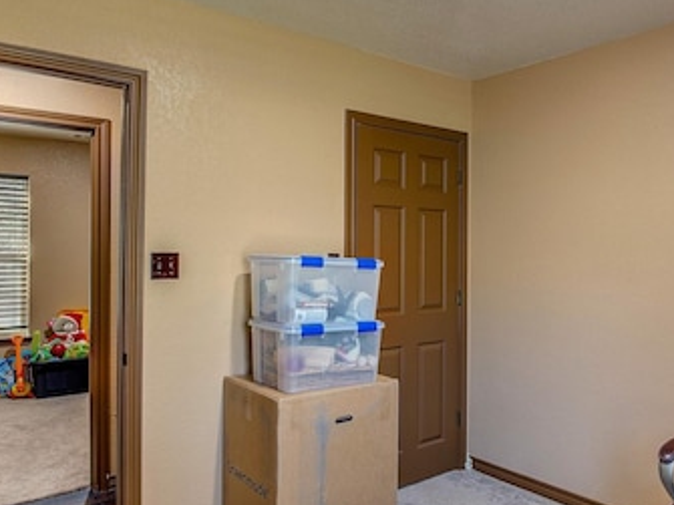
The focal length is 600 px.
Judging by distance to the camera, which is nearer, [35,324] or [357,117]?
[357,117]

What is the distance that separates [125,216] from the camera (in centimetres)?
280

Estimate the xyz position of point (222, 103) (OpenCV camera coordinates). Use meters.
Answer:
(-0.51, -0.70, 2.94)

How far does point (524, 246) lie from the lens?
346 cm

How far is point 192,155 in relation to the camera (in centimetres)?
287

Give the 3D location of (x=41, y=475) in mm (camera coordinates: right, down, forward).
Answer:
(-1781, 1383, 4093)

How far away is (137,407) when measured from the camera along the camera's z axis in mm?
2769

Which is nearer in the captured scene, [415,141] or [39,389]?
[415,141]

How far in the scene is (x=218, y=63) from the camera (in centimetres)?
294

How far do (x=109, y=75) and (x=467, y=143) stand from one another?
2103 millimetres

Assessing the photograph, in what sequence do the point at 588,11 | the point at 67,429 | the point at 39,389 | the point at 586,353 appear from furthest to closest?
the point at 39,389 → the point at 67,429 → the point at 586,353 → the point at 588,11

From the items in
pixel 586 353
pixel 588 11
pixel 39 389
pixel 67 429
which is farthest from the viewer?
pixel 39 389

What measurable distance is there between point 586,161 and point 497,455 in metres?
1.88

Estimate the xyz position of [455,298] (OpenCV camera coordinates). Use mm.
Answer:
(777, 297, 3790)

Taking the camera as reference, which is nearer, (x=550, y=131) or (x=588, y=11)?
(x=588, y=11)

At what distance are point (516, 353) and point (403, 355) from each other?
0.68 meters

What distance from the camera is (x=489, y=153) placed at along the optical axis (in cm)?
370

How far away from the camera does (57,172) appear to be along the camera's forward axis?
6611mm

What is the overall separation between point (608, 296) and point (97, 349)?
296cm

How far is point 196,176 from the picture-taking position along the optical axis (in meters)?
2.88

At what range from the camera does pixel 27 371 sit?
6129 millimetres

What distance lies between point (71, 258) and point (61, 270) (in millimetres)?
152

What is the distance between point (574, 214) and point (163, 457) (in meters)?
2.36
